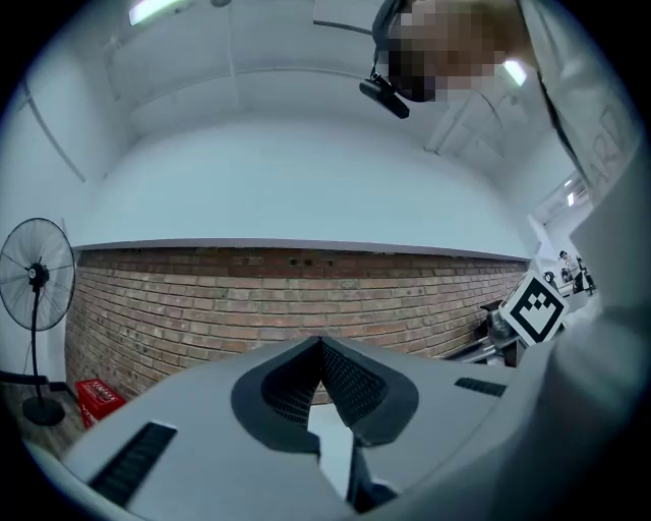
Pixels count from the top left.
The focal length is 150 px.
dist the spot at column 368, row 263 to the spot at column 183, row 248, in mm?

1135

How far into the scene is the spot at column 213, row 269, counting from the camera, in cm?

73

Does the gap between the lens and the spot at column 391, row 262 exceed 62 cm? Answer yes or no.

yes

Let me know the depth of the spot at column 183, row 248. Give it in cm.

74

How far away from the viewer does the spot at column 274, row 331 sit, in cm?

66

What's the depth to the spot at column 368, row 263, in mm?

883

